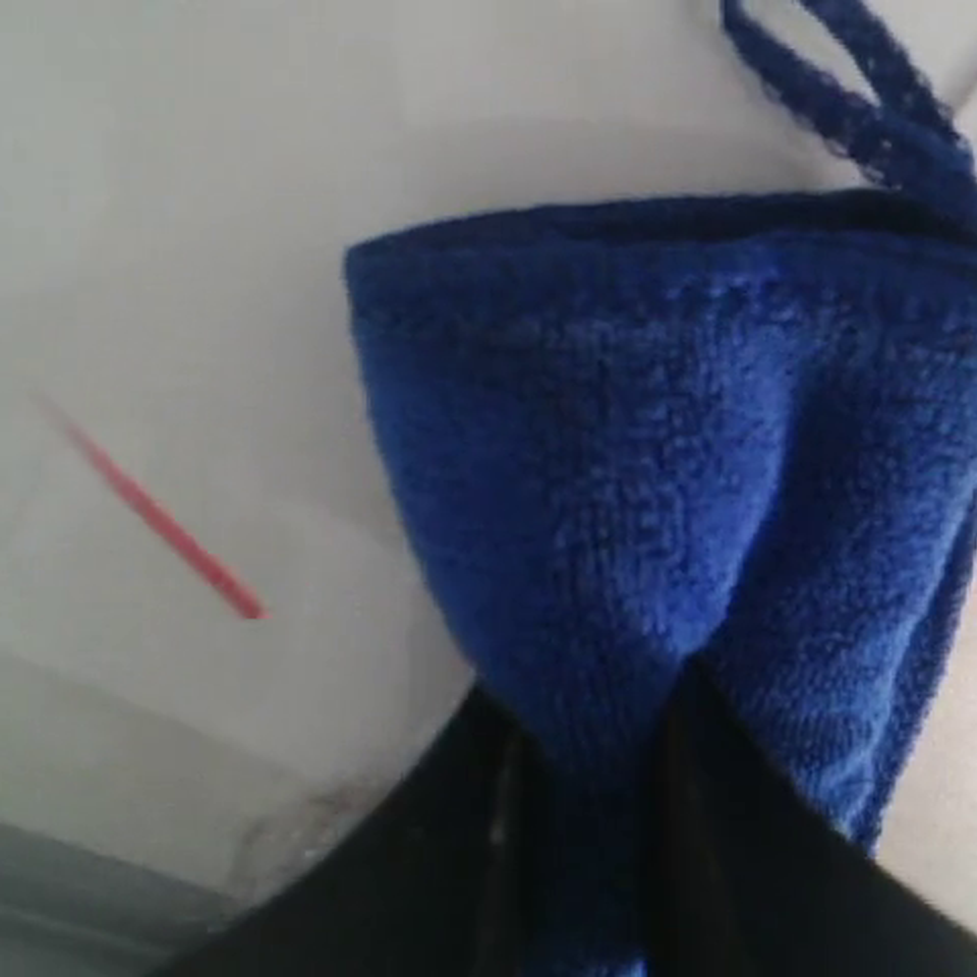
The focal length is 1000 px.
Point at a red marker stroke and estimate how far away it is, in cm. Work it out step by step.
Location: (161, 524)
Opposite edges: (41, 406), (259, 616)
Size in the image = √((259 - 41)² + (616 - 406)²) = 303 px
Actual size ≈ 3.7 cm
Distance from the camera = focal length × actual size / size in the image = 1000 × 3.7 / 303 = 12.2 cm
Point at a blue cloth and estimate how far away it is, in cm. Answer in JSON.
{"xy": [701, 471], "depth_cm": 8.8}
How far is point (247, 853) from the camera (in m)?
0.15
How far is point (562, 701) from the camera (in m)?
0.09
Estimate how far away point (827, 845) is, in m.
0.08
